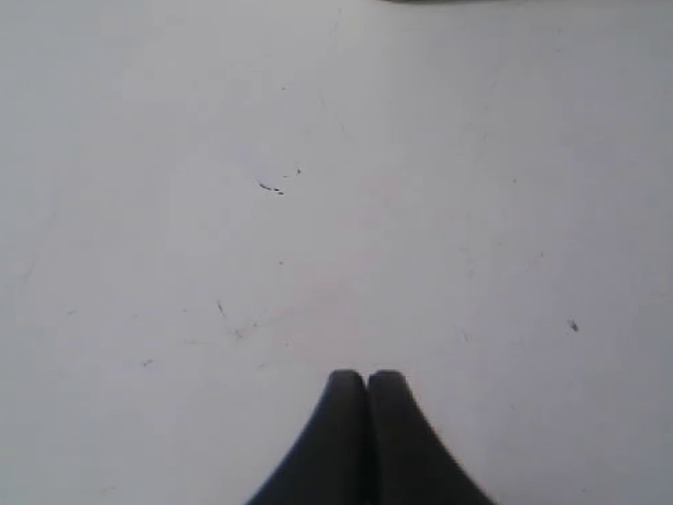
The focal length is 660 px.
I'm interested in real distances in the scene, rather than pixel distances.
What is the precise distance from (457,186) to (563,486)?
142 mm

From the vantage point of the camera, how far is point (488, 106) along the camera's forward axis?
1.118ft

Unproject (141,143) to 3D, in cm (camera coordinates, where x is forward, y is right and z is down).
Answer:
(34.9, -10.2, -5.7)

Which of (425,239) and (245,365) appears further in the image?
(425,239)

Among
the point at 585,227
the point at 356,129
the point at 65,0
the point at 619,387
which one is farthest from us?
the point at 65,0

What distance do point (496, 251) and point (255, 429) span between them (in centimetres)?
12.2

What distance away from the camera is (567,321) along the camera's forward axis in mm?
251

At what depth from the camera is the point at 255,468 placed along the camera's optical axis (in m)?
0.23

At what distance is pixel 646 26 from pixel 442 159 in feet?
0.52

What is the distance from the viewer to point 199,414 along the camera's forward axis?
0.789ft

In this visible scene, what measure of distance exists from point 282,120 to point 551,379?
194 millimetres

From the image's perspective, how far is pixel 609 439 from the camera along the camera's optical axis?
21.9cm

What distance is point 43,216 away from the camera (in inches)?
12.53

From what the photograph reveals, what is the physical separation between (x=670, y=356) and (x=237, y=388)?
0.16 meters

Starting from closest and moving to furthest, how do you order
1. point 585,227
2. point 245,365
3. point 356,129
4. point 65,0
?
point 245,365, point 585,227, point 356,129, point 65,0

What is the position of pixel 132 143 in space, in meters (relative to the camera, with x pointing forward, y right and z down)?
(0.350, -0.107, -0.057)

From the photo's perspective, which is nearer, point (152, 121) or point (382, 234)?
point (382, 234)

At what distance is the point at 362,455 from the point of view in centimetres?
8.9

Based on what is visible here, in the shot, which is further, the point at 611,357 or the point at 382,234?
the point at 382,234

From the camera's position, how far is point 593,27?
0.38m

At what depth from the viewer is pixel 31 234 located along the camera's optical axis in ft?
1.02

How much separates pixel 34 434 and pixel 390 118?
21.5 cm

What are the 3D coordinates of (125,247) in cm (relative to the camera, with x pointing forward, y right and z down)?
(30.0, -9.4, -0.2)
